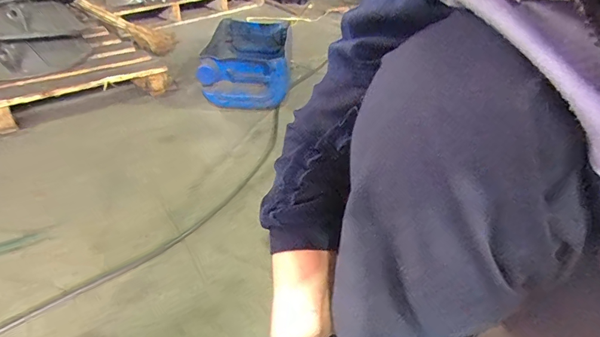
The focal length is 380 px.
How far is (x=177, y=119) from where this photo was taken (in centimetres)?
118.2

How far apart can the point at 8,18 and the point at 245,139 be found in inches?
26.51

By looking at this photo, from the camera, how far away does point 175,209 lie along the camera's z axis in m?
0.87

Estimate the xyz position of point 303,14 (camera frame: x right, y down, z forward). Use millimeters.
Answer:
(20, -809, 2010)

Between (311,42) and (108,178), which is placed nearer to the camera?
(108,178)

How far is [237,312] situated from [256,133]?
0.60 m

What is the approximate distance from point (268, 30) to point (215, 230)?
88.5 cm

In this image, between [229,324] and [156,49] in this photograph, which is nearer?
[229,324]

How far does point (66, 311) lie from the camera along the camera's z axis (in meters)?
0.66

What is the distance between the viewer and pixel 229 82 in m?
1.20

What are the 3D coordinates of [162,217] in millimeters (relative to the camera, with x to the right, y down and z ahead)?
(-307, 108, 855)

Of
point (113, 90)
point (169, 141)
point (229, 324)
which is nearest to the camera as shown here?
point (229, 324)

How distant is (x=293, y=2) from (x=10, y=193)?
5.400 feet

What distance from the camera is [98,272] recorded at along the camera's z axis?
72.8 cm

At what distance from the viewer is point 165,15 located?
5.539ft

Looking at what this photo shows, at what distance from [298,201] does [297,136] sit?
6.0 centimetres

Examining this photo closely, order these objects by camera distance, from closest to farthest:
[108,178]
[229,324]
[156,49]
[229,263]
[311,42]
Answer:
[229,324] < [229,263] < [108,178] < [156,49] < [311,42]

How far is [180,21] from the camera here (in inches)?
68.91

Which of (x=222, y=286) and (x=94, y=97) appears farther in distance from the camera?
(x=94, y=97)

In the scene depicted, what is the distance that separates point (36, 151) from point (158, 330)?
71.9cm

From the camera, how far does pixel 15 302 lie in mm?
663

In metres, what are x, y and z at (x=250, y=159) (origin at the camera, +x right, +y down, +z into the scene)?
(-0.138, -0.026, 1.063)
